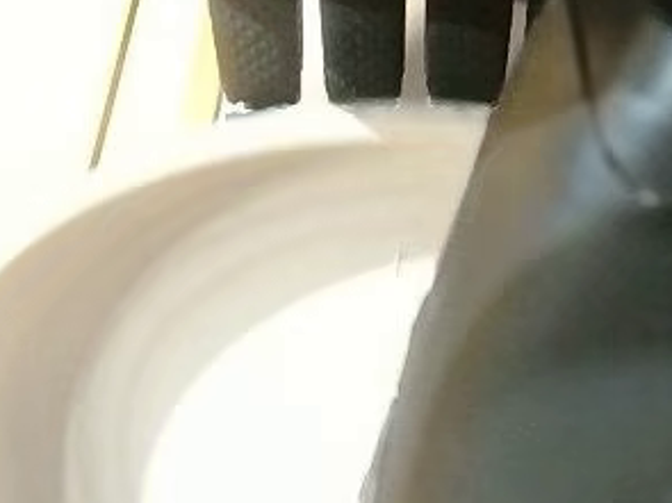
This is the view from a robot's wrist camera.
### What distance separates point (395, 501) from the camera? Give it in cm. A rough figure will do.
About 9 cm

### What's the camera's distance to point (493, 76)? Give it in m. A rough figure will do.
About 0.12 m

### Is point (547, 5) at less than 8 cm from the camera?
Yes

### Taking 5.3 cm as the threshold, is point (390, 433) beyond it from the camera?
Yes

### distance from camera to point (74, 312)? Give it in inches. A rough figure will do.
About 5 in

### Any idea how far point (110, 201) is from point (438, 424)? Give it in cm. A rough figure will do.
About 7 cm

